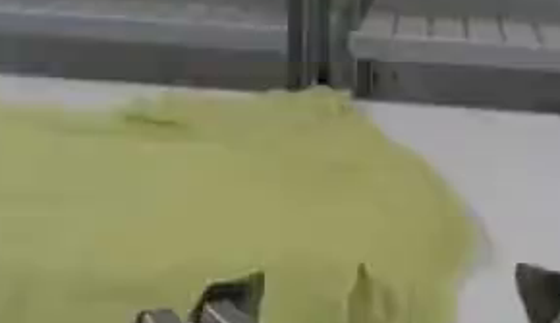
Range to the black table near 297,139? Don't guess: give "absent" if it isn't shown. absent
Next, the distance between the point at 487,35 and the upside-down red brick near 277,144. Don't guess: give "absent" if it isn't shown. absent
